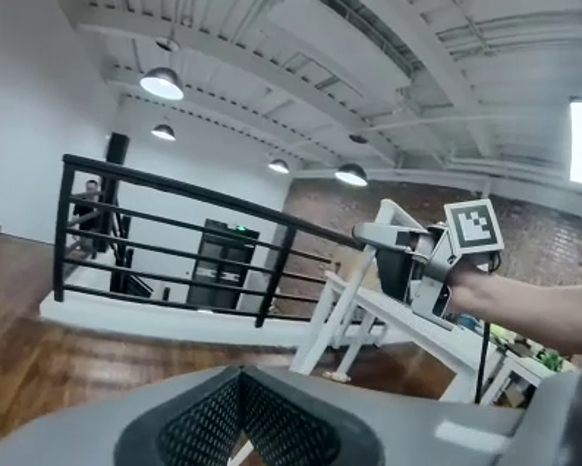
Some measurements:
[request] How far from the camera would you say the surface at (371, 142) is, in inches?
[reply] ~158.8 inches
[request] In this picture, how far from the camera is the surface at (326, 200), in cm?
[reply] ~621.8 centimeters
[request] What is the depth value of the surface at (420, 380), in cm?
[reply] ~186.4 centimeters
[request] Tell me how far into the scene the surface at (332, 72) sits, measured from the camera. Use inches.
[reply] ~91.3 inches
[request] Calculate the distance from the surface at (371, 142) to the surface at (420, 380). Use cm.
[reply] ~372.9 centimeters
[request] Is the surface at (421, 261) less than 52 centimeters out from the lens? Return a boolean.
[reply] True
